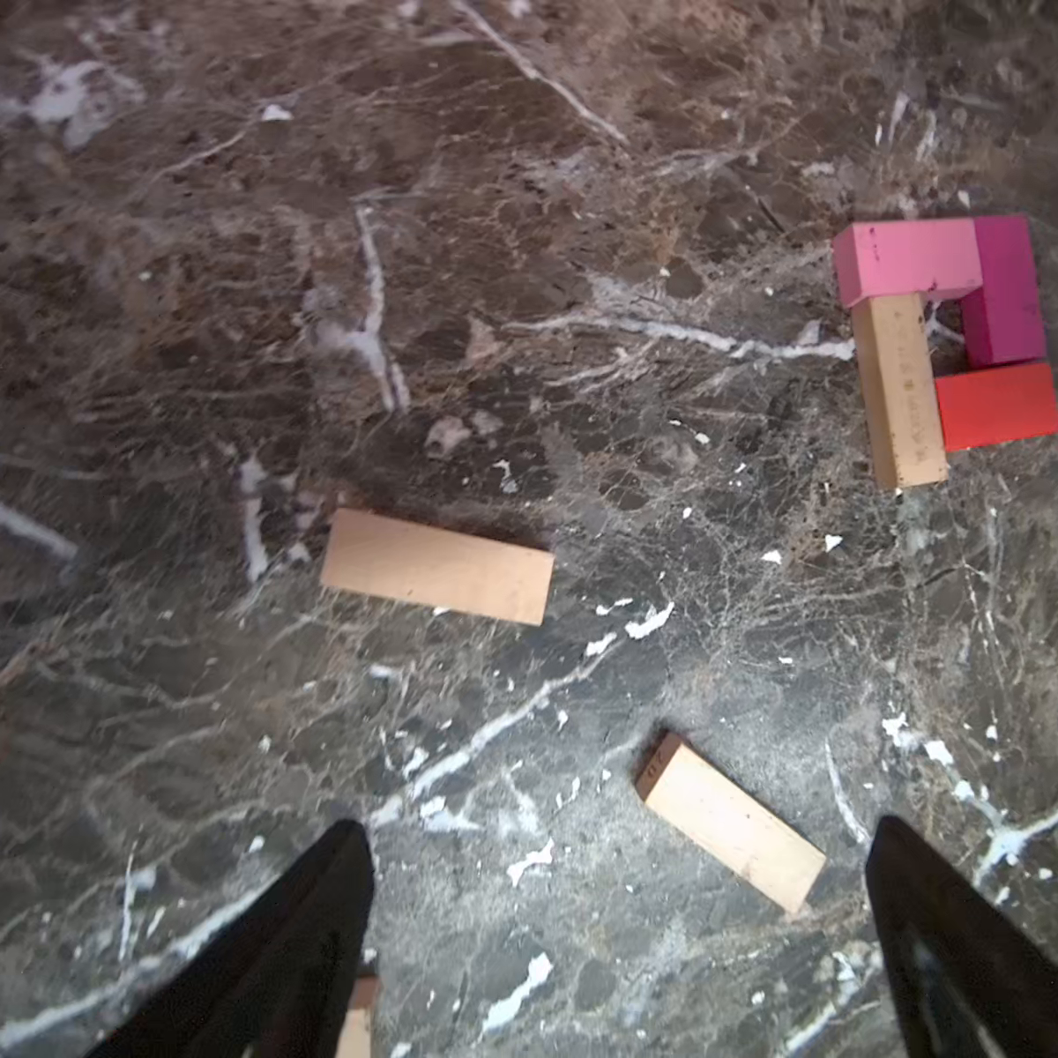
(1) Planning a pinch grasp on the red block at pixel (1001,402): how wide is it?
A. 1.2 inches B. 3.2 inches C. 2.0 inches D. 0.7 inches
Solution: A
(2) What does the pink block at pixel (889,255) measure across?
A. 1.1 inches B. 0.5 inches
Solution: A
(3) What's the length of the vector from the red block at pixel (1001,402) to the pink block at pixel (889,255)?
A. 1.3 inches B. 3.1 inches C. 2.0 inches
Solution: B
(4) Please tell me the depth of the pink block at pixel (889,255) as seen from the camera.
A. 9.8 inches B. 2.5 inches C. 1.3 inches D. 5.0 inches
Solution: A
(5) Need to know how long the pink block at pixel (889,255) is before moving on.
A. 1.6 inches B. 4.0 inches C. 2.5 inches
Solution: C
